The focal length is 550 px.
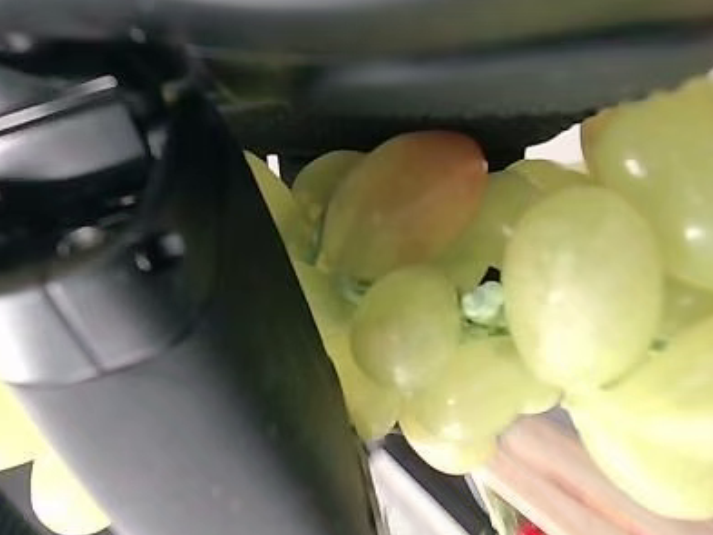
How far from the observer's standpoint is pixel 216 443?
0.216 feet

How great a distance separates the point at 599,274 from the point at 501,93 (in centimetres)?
3.3

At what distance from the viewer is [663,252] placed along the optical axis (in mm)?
84

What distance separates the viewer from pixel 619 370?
83 mm

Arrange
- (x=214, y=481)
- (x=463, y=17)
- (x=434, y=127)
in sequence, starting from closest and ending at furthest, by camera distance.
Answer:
(x=463, y=17)
(x=214, y=481)
(x=434, y=127)

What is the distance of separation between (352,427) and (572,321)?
3.9 centimetres

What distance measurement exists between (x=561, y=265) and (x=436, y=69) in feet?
0.12

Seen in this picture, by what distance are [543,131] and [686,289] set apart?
0.03 metres

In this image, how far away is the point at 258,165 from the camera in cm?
9.9

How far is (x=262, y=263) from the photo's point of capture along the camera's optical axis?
0.07 m

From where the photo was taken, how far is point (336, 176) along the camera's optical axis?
102 millimetres

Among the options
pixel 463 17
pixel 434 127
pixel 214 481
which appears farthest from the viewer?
pixel 434 127

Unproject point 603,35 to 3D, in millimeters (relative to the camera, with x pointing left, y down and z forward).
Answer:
(-21, -20, 50)

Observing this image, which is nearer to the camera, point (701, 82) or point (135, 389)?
point (135, 389)

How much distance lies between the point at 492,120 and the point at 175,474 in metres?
0.07

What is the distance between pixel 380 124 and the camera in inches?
3.51

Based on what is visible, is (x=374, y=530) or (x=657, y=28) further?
(x=374, y=530)

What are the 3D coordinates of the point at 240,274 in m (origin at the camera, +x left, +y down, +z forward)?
(0.014, 0.001, 0.063)

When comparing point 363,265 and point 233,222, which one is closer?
point 233,222

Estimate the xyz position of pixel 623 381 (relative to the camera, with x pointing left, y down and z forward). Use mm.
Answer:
(-41, 18, 85)

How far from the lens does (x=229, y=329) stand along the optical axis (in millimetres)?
61

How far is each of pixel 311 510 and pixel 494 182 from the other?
0.204ft

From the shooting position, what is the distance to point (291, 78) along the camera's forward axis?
5.9cm
